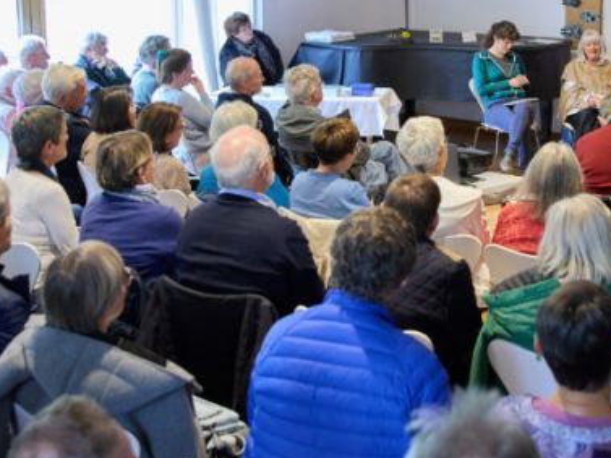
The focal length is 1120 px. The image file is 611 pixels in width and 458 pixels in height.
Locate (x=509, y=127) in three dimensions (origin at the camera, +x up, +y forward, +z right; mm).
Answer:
(808, 8771, 1614)

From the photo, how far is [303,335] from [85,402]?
66 centimetres

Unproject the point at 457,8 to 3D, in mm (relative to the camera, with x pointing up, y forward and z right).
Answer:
(2176, 10925, 1496)

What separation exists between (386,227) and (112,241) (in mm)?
1495

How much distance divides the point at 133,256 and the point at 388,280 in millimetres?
1515

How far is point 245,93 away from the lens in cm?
639

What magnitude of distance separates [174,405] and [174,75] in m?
4.27

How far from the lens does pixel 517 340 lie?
9.87ft

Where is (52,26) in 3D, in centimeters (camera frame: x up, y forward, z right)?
(160, 912, -198)

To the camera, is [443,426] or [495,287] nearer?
[443,426]

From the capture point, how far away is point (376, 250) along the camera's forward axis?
8.18ft

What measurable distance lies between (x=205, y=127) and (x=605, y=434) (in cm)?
476

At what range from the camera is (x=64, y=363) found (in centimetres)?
263

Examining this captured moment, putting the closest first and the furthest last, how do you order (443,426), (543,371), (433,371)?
(443,426) → (433,371) → (543,371)

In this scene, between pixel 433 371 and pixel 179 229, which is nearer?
pixel 433 371

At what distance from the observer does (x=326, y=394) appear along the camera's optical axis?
243cm

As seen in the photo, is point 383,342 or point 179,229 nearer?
point 383,342

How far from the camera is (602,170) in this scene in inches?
196

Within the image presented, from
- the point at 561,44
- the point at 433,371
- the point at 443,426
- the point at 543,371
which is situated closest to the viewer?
the point at 443,426

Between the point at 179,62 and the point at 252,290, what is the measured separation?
3.46 meters

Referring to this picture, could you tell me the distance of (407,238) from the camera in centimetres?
262

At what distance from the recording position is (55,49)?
30.0 ft

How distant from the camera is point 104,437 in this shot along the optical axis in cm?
187
